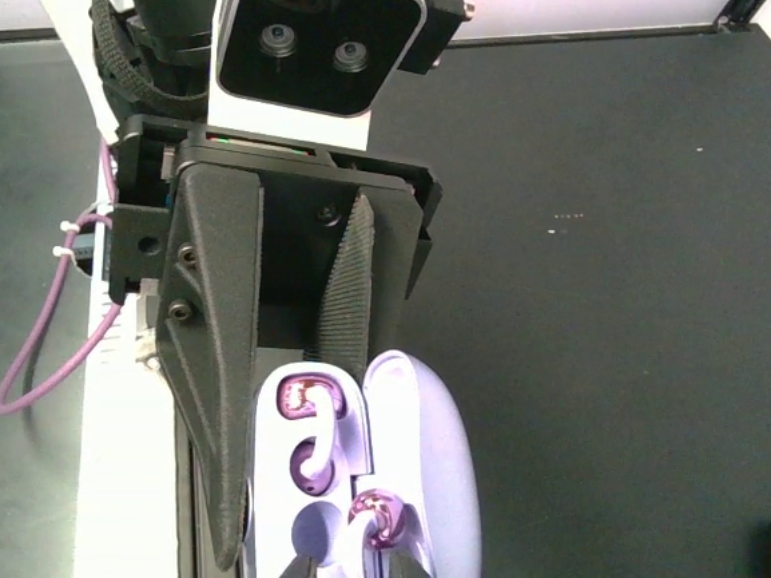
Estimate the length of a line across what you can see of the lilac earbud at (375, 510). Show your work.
Actual size ≈ 1.2 cm
Endpoints: (361, 494), (399, 537)
Size in the image = √((399 - 361)² + (537 - 494)²) = 57 px
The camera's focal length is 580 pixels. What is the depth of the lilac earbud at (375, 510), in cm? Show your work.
Distance = focal length · actual size / size in the image = 580 · 1.2 / 57 = 12.2 cm
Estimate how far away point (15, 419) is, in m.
0.446
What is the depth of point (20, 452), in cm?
43.4
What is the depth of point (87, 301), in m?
0.503
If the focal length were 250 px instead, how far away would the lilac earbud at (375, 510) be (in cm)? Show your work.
Distance = focal length · actual size / size in the image = 250 · 1.2 / 57 = 5.3 cm
